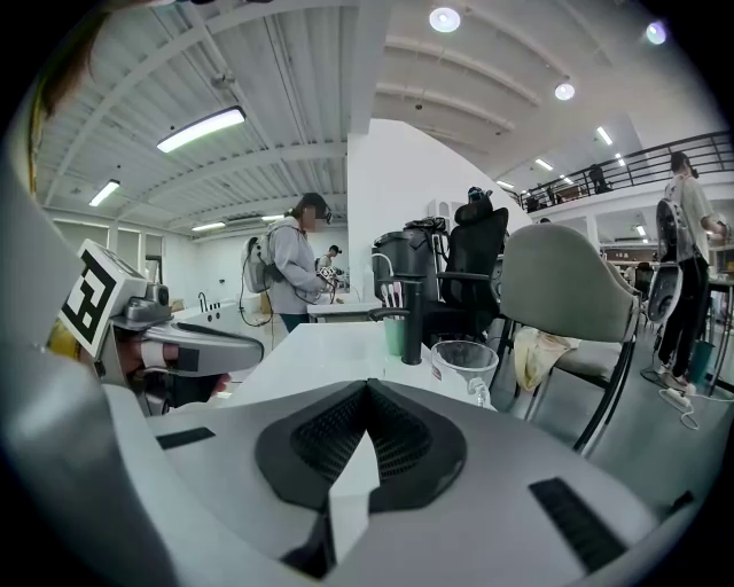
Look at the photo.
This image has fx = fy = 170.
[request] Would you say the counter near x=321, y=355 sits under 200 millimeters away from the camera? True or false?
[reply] false
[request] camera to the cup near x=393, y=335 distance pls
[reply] 388 millimeters
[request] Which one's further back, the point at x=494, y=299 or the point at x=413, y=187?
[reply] the point at x=413, y=187
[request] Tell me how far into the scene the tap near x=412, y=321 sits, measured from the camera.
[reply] 344 millimeters
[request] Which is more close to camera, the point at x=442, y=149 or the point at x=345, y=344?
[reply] the point at x=345, y=344
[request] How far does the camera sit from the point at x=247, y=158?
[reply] 1879 millimeters
